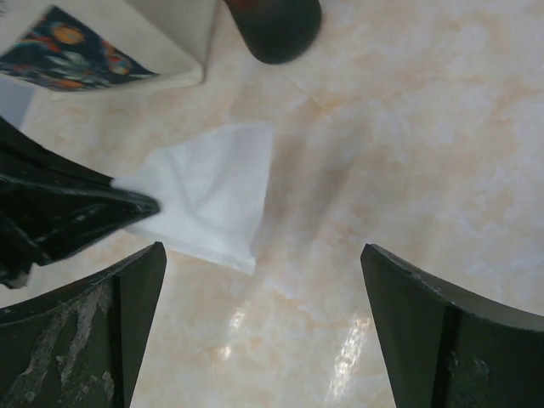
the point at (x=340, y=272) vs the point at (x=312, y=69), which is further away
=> the point at (x=312, y=69)
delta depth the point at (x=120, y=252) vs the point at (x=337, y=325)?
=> 5.4in
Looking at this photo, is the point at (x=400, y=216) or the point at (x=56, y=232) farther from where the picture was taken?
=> the point at (x=400, y=216)
